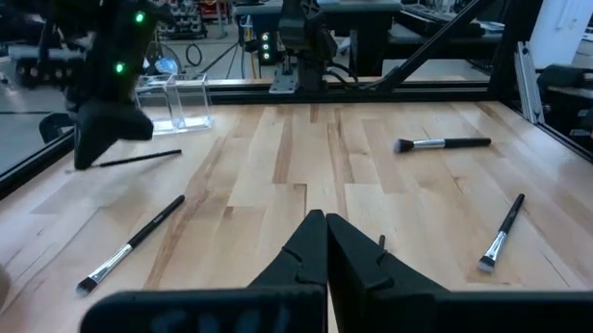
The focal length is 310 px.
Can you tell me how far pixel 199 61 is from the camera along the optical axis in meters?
3.745

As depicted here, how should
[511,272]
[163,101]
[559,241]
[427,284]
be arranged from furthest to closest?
[163,101] > [559,241] > [511,272] > [427,284]

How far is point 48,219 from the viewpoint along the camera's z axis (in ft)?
1.082

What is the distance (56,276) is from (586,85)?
85.4cm

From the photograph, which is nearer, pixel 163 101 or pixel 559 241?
pixel 559 241

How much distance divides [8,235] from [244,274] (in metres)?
0.252

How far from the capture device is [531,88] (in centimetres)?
51.4

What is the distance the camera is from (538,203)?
1.062 feet

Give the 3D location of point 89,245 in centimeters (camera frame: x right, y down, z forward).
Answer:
(-19.7, 7.6, 29.5)

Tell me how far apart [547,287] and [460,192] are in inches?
5.00

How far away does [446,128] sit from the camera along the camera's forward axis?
1.608ft

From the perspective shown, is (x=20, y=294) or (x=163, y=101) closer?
(x=20, y=294)

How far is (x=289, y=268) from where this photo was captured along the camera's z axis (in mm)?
66

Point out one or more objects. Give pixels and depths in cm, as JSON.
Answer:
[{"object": "thin dark makeup brush", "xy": [143, 158], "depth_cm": 43.6}]

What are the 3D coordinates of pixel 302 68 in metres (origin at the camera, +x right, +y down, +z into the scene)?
(0.012, -0.187, 0.601)

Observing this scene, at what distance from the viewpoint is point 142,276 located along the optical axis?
26.1 centimetres

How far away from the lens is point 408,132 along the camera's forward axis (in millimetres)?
481

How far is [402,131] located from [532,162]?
17.3cm
